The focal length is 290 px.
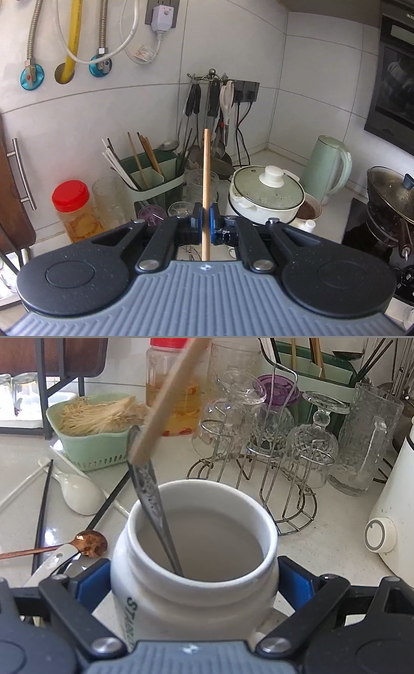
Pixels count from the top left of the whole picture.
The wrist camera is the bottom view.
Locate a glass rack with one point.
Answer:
(269, 447)

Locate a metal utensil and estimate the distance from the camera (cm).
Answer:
(154,509), 10.6 cm

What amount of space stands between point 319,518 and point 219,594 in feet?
0.950

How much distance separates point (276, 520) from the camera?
324 millimetres

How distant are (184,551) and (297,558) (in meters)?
0.183

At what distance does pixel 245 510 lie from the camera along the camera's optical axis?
128 mm

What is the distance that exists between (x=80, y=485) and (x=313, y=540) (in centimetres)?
27.2

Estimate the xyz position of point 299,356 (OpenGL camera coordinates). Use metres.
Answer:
(0.161, 0.251, -0.423)

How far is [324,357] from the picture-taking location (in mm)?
420

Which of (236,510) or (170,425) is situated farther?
(170,425)

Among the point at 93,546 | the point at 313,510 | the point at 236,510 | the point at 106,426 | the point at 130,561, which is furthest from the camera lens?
the point at 313,510

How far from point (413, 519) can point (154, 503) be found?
10.81 inches

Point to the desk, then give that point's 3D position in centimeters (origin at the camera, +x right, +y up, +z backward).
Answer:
(335, 532), at (15.6, -3.3, -32.5)

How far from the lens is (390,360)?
400 millimetres

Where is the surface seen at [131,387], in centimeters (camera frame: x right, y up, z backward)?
(-14.7, 23.1, -51.4)

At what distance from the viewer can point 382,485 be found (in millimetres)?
430

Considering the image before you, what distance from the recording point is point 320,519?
34.1cm

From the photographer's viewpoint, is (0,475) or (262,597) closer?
(262,597)

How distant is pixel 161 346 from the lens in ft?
1.248

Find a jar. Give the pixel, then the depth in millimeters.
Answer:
(192,559), 143 millimeters

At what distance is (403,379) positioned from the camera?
0.386m
